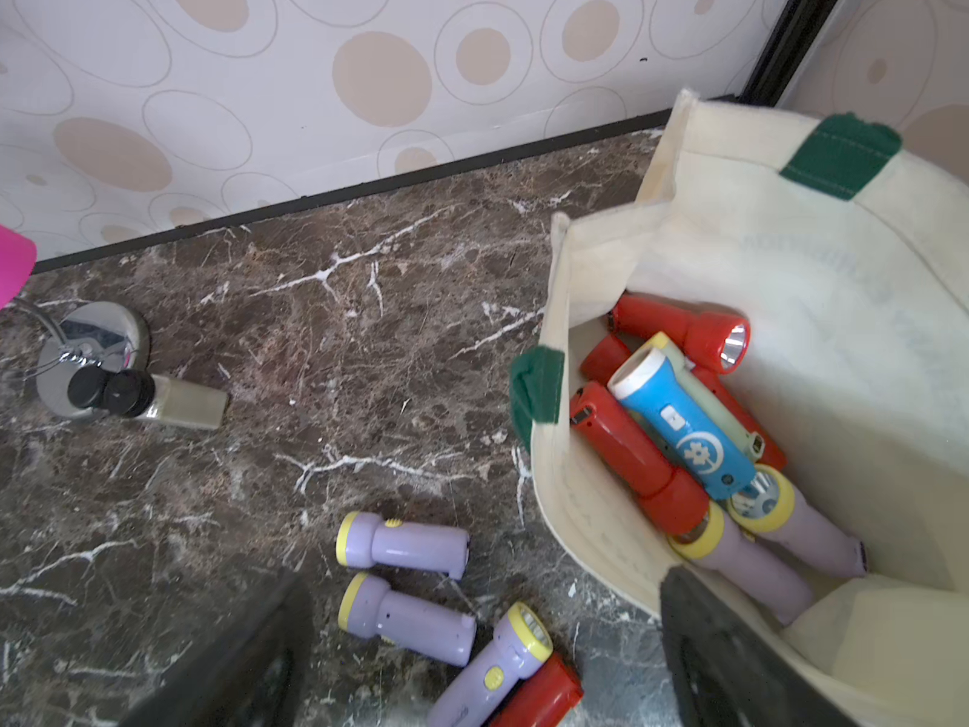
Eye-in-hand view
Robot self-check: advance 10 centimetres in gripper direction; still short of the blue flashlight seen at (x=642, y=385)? yes
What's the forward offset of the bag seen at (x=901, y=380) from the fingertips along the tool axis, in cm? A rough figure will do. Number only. 15
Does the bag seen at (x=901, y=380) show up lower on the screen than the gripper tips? no
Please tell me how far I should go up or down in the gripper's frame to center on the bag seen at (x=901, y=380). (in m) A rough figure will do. down 0.03
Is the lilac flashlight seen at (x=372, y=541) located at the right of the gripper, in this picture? no
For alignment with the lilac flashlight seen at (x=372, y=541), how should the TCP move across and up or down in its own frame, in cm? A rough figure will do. left 11; down 22
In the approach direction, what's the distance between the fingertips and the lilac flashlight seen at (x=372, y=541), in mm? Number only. 206
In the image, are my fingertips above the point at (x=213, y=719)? yes
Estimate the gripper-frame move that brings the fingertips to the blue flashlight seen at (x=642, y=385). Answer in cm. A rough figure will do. right 11; down 6; forward 20
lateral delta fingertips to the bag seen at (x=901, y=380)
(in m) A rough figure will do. right 0.25
